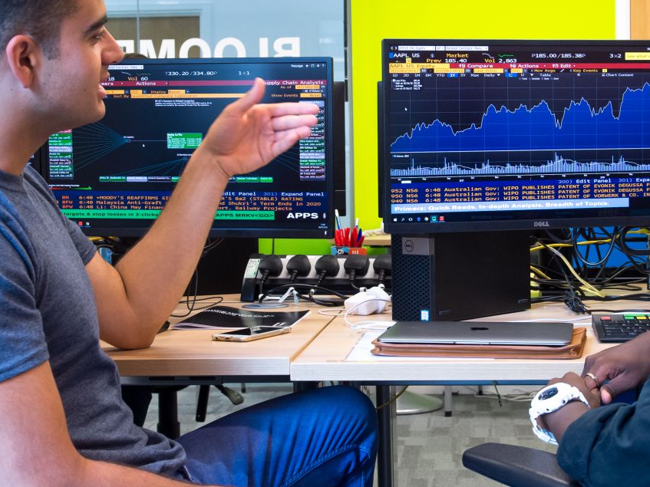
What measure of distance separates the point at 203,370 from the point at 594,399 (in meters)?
0.71

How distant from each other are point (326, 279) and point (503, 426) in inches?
65.9

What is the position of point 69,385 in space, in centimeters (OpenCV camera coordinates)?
(-32, 18, 118)

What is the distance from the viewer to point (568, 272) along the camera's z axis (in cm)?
222

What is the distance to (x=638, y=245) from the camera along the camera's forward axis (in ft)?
7.75

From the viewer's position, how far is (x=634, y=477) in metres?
0.91

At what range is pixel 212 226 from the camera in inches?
74.4

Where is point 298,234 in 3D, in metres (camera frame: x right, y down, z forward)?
(-0.06, -0.02, 2.00)

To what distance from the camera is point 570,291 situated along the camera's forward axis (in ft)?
6.77

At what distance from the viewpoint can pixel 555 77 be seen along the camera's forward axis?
72.5 inches

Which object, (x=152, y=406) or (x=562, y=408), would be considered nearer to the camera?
(x=562, y=408)

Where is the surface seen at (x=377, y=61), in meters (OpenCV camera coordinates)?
(0.29, -1.01, 4.84)

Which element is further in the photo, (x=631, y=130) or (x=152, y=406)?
(x=152, y=406)

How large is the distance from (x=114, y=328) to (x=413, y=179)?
2.19 ft

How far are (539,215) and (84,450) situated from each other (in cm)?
109

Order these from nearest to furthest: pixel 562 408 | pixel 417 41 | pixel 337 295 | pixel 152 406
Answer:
1. pixel 562 408
2. pixel 417 41
3. pixel 337 295
4. pixel 152 406

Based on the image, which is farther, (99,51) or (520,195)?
(520,195)

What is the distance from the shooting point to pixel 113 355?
1.64m

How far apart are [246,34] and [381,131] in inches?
126

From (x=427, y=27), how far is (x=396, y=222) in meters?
3.14

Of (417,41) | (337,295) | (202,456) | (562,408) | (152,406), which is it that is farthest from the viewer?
(152,406)

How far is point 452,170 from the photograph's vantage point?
1.85 m

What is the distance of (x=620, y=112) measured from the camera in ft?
6.08
